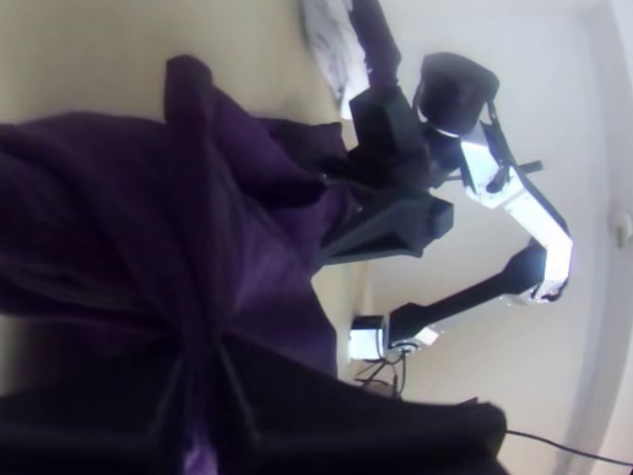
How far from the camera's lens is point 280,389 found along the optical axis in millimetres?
64

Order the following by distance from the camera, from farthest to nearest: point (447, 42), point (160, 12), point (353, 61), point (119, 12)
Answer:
point (447, 42) → point (353, 61) → point (160, 12) → point (119, 12)

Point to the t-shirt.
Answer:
(130, 212)

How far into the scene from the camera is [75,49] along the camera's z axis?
0.161 meters

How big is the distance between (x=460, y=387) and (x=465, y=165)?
3.911ft

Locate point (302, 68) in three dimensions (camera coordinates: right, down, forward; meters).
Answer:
(-0.011, -0.241, 0.575)

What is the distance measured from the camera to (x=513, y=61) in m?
1.304

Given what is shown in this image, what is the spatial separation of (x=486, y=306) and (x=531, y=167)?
0.961 meters

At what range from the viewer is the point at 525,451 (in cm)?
115.4

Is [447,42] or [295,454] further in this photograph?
[447,42]

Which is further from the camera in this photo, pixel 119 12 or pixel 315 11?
pixel 315 11

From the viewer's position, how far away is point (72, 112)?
0.155m

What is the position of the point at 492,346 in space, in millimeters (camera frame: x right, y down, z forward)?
(620, 359, 1330)

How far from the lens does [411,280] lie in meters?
1.537

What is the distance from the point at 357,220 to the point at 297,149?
0.127 m

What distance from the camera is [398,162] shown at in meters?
0.351

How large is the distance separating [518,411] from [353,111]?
137.4cm

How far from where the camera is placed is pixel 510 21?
1.185 metres
